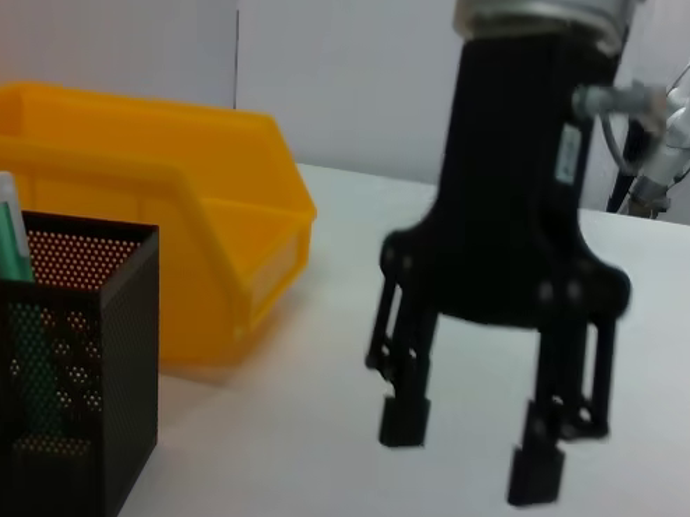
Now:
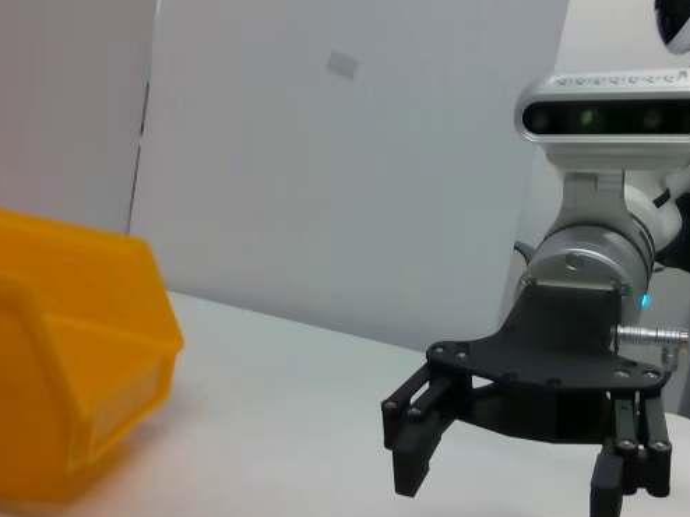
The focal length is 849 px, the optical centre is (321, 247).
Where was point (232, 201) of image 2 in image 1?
[336, 65]
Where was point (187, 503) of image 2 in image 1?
[341, 360]
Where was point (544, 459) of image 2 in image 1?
[677, 298]
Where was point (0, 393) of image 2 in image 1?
[166, 271]
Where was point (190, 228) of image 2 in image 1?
[296, 96]
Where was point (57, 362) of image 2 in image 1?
[215, 240]
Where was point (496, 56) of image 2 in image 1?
out of view
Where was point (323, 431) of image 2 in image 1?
hidden
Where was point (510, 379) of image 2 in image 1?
moved
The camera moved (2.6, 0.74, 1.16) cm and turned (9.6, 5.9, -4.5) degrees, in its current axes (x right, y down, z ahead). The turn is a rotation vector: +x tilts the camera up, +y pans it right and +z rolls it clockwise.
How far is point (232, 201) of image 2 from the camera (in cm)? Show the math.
Same point in image 1: (336, 65)
Lens distortion: small
With the camera's turn undone = (336, 65) rotated by (-9.6, -5.9, 4.5) degrees = (257, 208)
Parallax in x = 257 - 232 = 25 px
Pixels from centre = 257 - 321 = -64 px
Depth = (focal length * move right - pixels from centre * move ahead) / parallax = (849 * 2.6 - (-64) * 1.16) / 25 = (2207.4 - (-74.24)) / 25 = 2281.64 / 25 = 91.3 cm
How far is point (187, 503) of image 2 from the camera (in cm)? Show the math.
Same point in image 1: (341, 360)
Lens distortion: small
With the camera's turn undone = (341, 360) rotated by (-9.6, -5.9, 4.5) degrees = (237, 508)
Parallax in x = 237 - 187 = 50 px
Pixels from centre = 237 - 321 = -84 px
Depth = (focal length * move right - pixels from centre * move ahead) / parallax = (849 * 2.6 - (-84) * 1.16) / 50 = (2207.4 - (-97.44)) / 50 = 2304.84 / 50 = 46.1 cm
